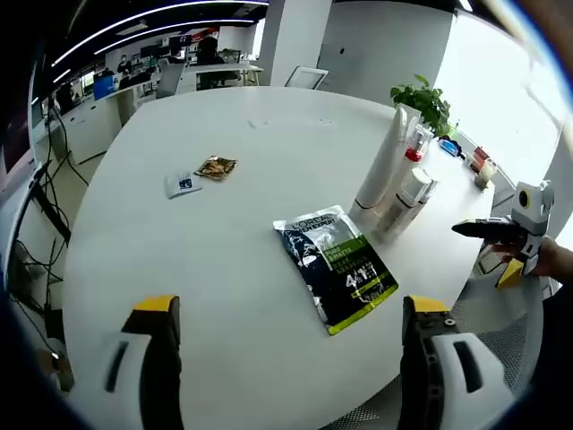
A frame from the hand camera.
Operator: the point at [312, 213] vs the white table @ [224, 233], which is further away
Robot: point at [312, 213]
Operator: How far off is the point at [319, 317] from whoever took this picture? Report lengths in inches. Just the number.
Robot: 7.2
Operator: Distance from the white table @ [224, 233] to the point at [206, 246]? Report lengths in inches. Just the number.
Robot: 1.2
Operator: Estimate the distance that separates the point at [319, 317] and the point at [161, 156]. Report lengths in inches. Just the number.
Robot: 16.6
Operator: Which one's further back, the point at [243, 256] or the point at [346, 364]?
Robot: point at [243, 256]
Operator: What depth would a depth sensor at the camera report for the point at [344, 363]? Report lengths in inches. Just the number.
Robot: 5.8
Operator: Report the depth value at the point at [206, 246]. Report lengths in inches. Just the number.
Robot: 8.6
